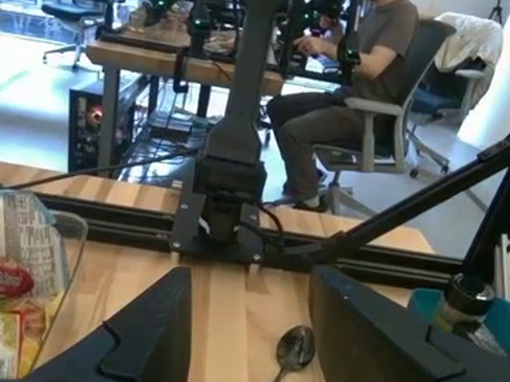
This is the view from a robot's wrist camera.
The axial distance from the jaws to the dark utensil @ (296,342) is 0.315 m.
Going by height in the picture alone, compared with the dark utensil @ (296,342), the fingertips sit higher.
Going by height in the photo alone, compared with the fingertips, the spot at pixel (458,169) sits higher.
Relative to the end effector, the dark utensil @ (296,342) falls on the right.
